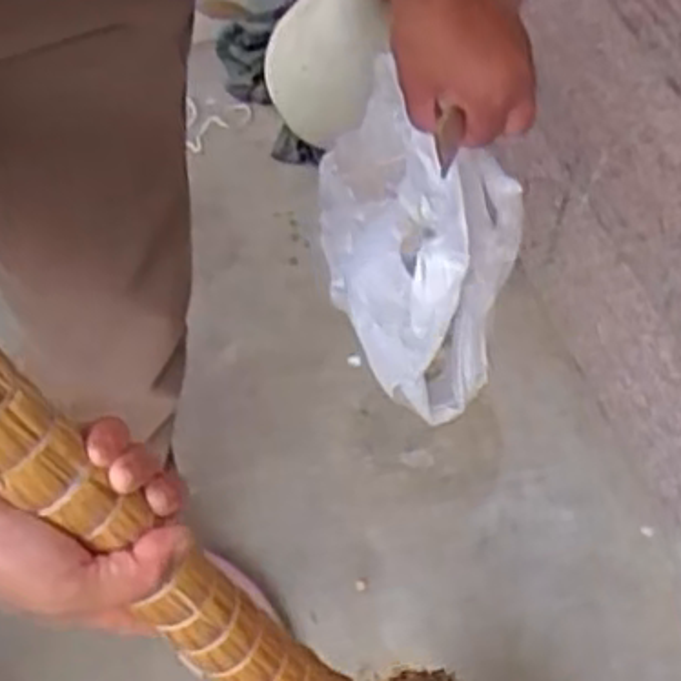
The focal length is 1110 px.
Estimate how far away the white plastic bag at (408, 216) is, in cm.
72.2
